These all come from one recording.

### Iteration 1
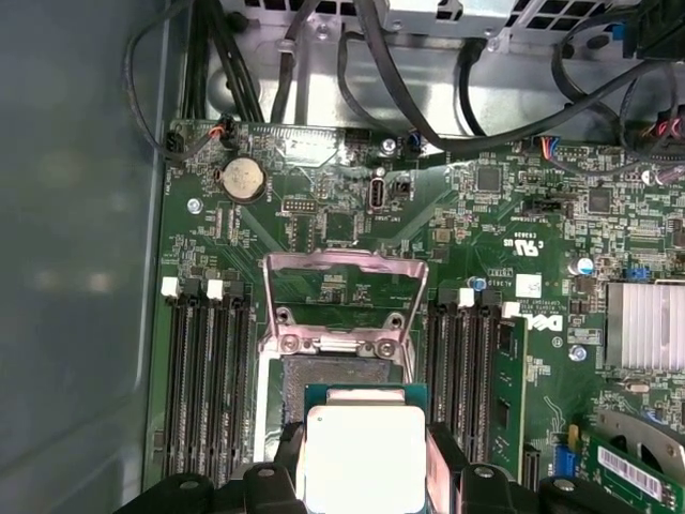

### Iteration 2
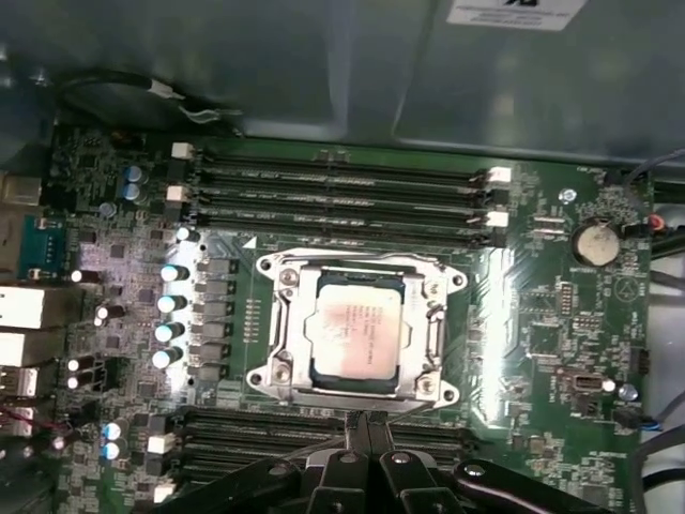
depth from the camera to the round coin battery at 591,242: 20.6 cm
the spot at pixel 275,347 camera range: 20.6 cm
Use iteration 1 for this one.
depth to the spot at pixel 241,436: 20.5 cm
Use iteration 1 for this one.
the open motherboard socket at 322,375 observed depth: 20.4 cm
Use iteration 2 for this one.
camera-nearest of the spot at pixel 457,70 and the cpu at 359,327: the spot at pixel 457,70
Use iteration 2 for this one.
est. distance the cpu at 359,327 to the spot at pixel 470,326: 5.6 cm
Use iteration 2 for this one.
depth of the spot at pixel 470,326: 21.0 cm
